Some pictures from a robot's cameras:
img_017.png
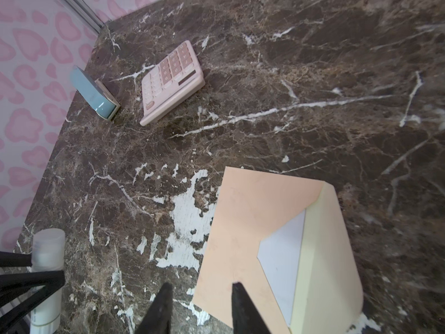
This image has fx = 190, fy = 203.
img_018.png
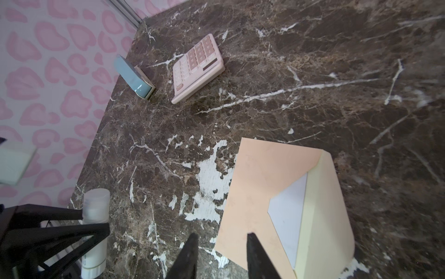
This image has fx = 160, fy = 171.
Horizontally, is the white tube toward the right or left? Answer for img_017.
left
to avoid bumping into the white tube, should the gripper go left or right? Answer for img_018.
right
